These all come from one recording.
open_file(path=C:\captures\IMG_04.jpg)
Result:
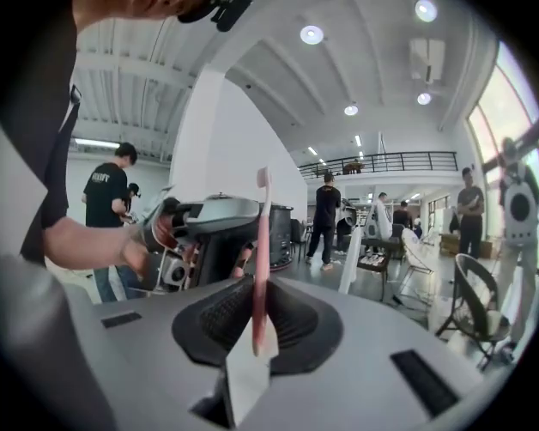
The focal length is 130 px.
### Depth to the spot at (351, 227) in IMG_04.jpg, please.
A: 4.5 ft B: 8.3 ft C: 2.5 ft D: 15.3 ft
B: 8.3 ft

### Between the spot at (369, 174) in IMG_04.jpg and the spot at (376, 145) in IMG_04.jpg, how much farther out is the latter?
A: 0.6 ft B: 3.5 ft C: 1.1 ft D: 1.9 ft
B: 3.5 ft

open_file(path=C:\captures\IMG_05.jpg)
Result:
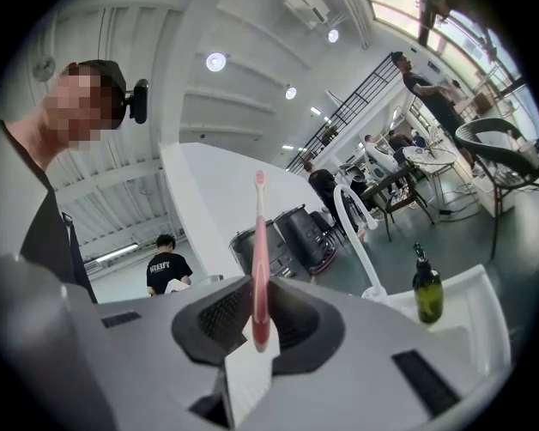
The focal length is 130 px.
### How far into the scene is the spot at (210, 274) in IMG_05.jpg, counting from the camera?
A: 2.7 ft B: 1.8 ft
A: 2.7 ft

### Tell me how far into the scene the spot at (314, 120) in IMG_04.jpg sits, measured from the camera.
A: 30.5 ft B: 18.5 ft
B: 18.5 ft

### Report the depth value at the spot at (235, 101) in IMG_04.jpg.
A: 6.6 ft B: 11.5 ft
A: 6.6 ft

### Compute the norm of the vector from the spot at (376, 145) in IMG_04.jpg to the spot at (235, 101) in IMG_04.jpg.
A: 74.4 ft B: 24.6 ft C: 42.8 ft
B: 24.6 ft

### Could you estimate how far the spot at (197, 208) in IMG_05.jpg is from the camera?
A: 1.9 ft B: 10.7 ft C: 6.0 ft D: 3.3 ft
D: 3.3 ft

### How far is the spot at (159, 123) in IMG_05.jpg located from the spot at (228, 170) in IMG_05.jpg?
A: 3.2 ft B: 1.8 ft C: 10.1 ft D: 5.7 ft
D: 5.7 ft

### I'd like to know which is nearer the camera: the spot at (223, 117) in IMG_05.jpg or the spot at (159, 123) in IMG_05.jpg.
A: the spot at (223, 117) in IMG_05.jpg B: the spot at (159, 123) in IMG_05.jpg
B: the spot at (159, 123) in IMG_05.jpg

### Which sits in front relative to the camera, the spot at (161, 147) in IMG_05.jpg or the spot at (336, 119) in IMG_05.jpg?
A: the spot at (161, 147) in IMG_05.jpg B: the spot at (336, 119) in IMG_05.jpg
A: the spot at (161, 147) in IMG_05.jpg

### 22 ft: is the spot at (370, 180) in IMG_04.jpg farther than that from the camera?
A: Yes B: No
B: No

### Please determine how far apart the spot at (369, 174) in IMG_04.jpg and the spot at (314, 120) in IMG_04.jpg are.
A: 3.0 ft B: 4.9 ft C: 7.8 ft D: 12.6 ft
D: 12.6 ft

